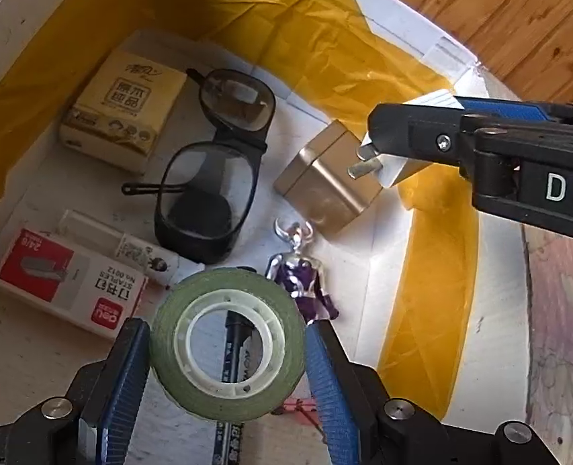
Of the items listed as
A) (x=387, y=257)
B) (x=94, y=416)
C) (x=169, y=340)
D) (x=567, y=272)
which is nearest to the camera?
(x=94, y=416)

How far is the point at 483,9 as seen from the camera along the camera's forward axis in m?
0.470

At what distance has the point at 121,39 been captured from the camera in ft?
0.806

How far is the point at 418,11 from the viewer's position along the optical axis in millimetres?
501

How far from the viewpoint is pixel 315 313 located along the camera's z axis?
231mm

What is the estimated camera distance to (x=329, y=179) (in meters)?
0.236

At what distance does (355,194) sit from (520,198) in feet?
0.521

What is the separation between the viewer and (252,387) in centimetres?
11.5

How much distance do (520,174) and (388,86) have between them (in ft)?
0.707

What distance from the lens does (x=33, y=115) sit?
0.169 metres

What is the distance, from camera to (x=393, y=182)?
0.559ft

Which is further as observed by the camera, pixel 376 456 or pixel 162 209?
pixel 162 209

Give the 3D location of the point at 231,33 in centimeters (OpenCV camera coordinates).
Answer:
(-3.5, -13.9, 26.3)

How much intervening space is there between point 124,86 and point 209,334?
0.151 metres

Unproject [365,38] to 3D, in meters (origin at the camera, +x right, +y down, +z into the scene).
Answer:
(0.055, -0.126, 0.248)

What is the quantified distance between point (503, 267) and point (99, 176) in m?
0.215

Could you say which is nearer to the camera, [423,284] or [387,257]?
[423,284]

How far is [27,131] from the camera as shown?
16.9 cm

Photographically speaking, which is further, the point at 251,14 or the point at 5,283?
the point at 251,14

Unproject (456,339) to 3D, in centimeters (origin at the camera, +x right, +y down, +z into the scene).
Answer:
(8.0, 4.9, 17.7)

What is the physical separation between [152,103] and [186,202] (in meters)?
0.063

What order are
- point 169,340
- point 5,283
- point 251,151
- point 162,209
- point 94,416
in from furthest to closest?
1. point 251,151
2. point 162,209
3. point 5,283
4. point 169,340
5. point 94,416
